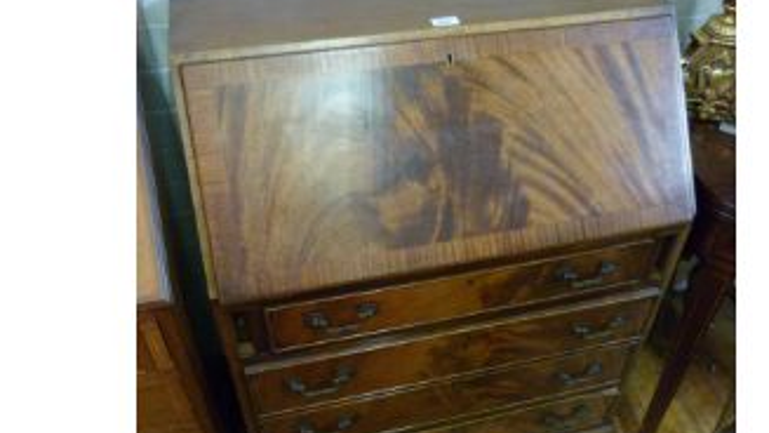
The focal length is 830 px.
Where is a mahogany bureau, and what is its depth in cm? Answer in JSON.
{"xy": [433, 210], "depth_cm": 132.9}
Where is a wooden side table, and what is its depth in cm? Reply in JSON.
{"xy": [706, 269], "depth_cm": 164.6}
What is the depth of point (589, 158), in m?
1.386
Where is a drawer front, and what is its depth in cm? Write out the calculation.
Location: (447, 354)
Edge pixels: (255, 396), (650, 307)
Size in pixels = √((650 - 255)² + (396 - 307)²) = 405 px
Actual size ≈ 74.8 cm
Distance = focal length × actual size / size in pixels = 830 × 74.8 / 405 = 153.3 cm
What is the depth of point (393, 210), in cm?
131.6
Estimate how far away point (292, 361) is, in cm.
142.3
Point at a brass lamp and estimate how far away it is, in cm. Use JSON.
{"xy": [716, 60], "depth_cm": 159.6}
